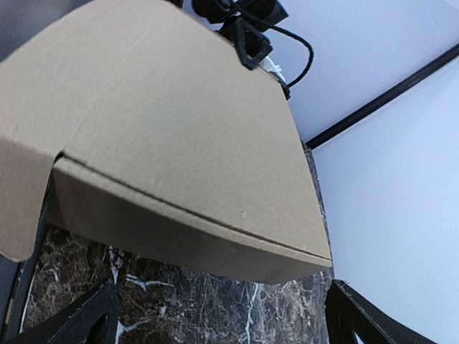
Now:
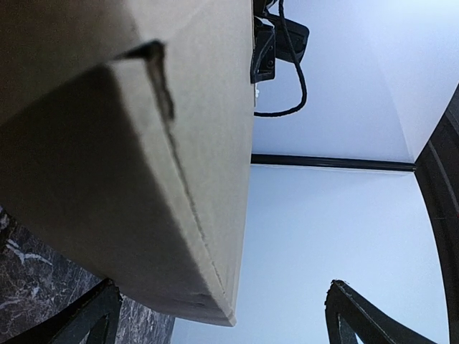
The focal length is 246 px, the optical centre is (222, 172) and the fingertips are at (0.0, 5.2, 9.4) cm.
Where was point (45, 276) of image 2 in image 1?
[170, 297]
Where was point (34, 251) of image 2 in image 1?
[152, 278]
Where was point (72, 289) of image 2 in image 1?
[200, 302]
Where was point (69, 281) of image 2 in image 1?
[195, 296]
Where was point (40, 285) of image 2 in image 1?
[167, 304]
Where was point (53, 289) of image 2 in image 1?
[181, 306]
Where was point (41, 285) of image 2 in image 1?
[167, 304]
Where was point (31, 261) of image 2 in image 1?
[152, 286]
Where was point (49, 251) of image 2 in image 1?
[167, 275]
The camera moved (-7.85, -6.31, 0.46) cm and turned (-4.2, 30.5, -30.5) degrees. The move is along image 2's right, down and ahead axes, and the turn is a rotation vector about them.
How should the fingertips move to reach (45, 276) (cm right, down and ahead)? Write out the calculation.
In image 1: (170, 297)
Lens distortion: too large to triangulate
Depth by eye ≈ 20.5 cm
Right of the camera ≈ -19.5 cm
Down from the camera ≈ 11.5 cm
From the fingertips = (right, down, depth) - fingertips = (-19.5, 11.5, 20.5) - (0.0, 5.2, 9.4) = (-19.5, 6.3, 11.1) cm
If I closed now, would that point be between the fingertips? no
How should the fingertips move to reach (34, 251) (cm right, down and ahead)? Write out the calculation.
In image 1: (152, 278)
Lens distortion: too large to triangulate
Depth by eye ≈ 19.3 cm
Right of the camera ≈ -19.5 cm
Down from the camera ≈ 8.1 cm
From the fingertips = (right, down, depth) - fingertips = (-19.5, 8.1, 19.3) - (0.0, 5.2, 9.4) = (-19.5, 2.9, 9.9) cm
If I closed now, would that point be between the fingertips? no
